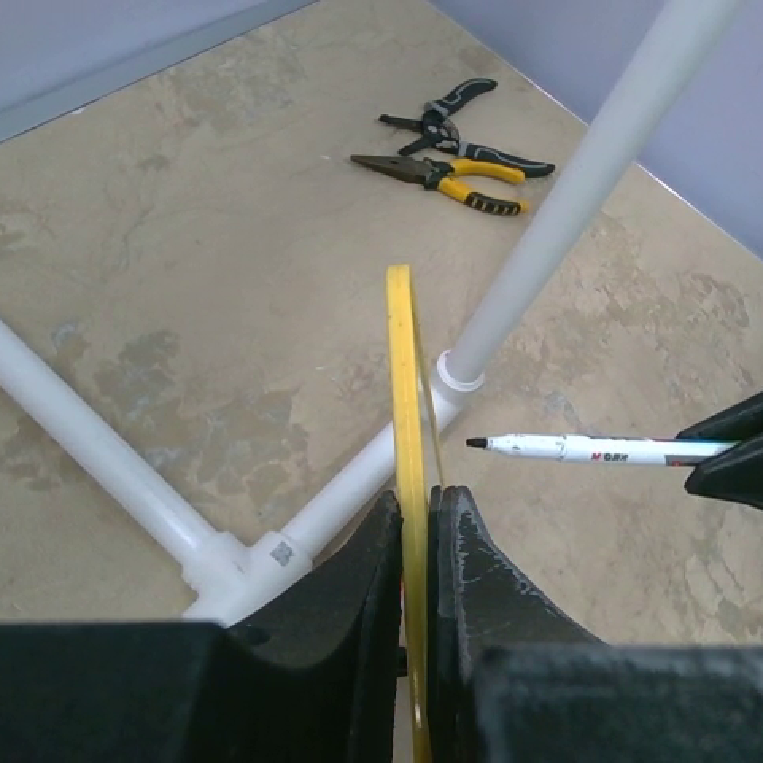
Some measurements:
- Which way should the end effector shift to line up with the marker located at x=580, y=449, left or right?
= right
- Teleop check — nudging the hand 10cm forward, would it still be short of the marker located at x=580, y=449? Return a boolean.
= false
